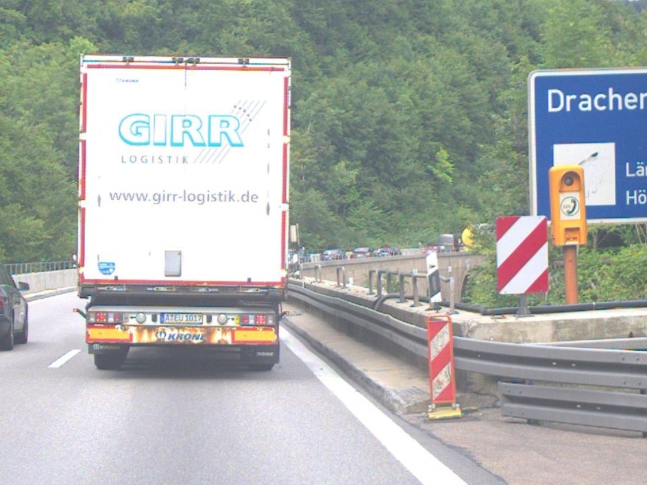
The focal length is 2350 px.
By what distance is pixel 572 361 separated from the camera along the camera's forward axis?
800 inches

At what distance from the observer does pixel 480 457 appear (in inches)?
704

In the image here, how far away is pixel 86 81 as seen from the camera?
27.4 meters

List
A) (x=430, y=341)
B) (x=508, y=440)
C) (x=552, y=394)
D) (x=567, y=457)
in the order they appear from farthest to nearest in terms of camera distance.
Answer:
(x=430, y=341)
(x=552, y=394)
(x=508, y=440)
(x=567, y=457)

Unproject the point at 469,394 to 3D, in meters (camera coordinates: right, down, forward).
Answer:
(1.40, 1.46, 22.59)

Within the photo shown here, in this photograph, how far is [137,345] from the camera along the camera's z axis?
30074 millimetres

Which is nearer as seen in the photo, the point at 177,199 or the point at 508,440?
the point at 508,440

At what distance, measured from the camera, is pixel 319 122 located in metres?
27.7

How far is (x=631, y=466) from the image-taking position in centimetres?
1698

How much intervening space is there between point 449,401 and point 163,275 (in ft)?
19.2

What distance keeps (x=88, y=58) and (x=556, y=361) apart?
886cm

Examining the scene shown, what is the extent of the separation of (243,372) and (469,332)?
7281mm

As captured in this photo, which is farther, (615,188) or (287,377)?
(615,188)

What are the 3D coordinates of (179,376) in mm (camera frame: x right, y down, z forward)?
(-1725, 1591, 28028)

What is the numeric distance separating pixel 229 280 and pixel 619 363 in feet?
28.2

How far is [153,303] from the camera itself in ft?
91.2

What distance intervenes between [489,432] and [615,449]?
2120mm

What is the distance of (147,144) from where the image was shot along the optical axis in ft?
90.4

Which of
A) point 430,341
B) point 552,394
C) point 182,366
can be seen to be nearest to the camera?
point 552,394

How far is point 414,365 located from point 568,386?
7.56 metres

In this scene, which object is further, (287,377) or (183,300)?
(183,300)

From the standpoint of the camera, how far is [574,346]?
66.7 ft

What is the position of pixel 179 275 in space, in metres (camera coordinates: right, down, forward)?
(-1.70, 0.39, 27.64)
